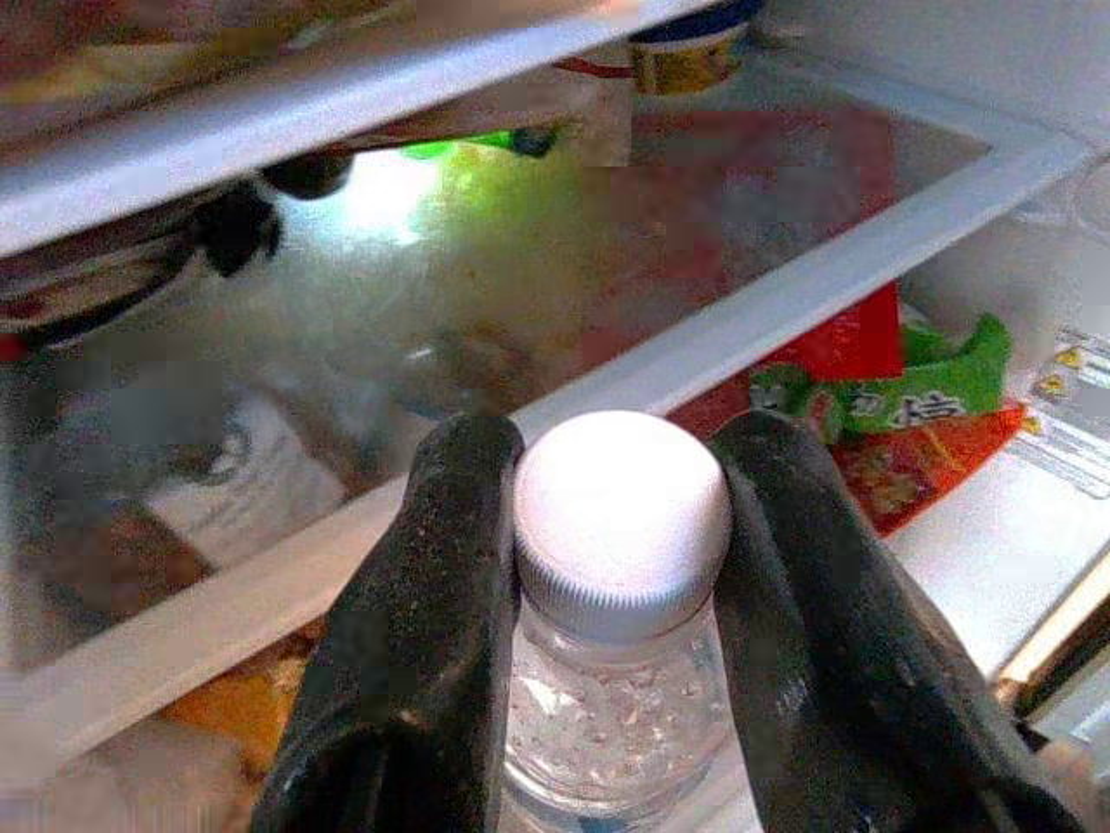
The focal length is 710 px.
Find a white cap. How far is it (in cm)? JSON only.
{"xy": [621, 511], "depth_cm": 8.2}
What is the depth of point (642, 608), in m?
0.08
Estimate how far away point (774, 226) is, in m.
0.43
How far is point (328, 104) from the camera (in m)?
0.13
